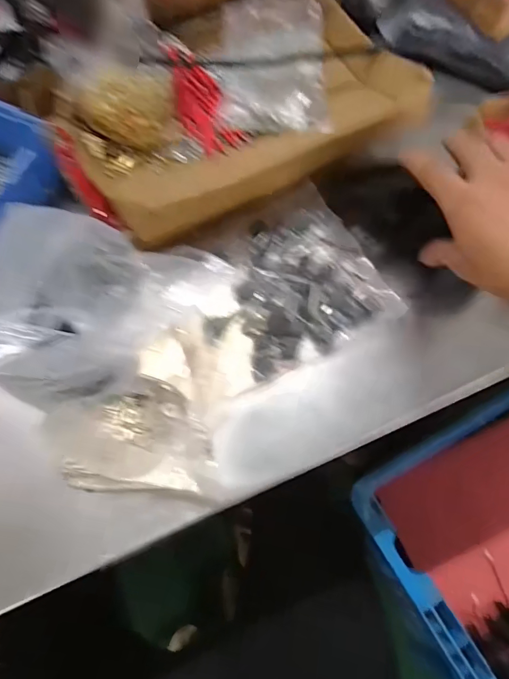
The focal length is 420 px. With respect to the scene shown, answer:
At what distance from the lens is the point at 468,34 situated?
1.653 ft

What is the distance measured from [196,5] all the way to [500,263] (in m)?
0.527

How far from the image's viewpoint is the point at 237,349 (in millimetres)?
378

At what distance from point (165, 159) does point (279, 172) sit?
14.3cm

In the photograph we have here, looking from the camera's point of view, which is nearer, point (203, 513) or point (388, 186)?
point (203, 513)

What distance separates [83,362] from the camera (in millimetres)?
331

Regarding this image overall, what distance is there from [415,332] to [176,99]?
351 millimetres

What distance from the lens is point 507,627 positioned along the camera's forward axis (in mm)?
581

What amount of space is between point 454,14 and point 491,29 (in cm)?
4.7

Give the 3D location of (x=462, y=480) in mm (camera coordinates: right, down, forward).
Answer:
(358, 247, 701)

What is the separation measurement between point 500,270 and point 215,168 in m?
0.288

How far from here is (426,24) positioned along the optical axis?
517 mm

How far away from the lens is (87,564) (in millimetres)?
305

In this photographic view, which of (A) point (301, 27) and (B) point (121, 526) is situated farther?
(A) point (301, 27)

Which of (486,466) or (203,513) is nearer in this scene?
(203,513)

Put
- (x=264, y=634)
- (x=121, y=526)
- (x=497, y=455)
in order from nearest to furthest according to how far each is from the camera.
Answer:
1. (x=121, y=526)
2. (x=264, y=634)
3. (x=497, y=455)

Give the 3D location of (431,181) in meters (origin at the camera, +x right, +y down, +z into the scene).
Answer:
(0.133, -0.117, 0.326)

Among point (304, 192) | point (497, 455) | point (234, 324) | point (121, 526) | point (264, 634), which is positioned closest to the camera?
point (121, 526)

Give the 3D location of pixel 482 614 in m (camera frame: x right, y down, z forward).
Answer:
(0.349, 0.424, 0.606)

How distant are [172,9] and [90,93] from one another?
235 mm

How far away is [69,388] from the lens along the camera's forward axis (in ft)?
1.063

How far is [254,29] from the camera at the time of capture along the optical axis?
479mm

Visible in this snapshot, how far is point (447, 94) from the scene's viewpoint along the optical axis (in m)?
0.525
